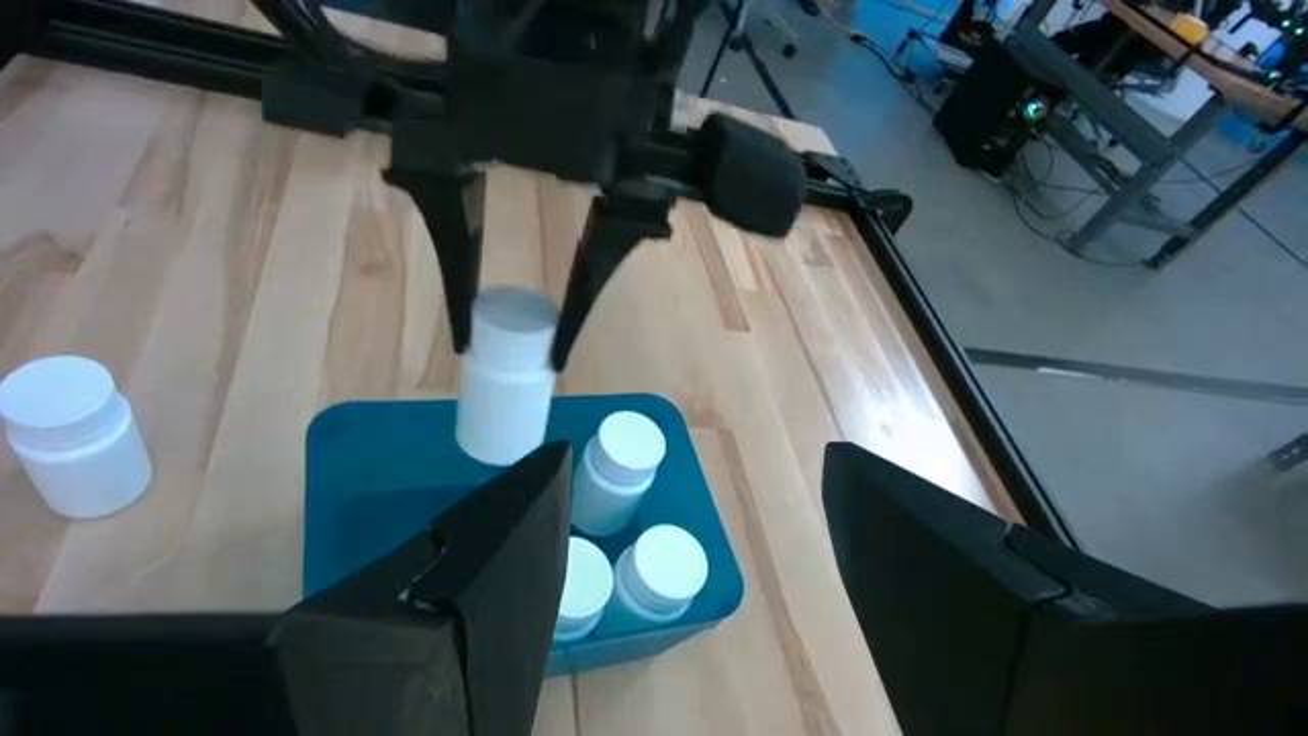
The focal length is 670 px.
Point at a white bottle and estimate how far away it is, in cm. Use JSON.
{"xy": [624, 450], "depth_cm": 33.0}
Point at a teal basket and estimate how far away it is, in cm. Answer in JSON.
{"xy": [393, 471], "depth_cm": 34.3}
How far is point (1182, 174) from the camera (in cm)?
360.1
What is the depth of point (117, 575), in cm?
28.5
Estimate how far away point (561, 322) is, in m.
0.263
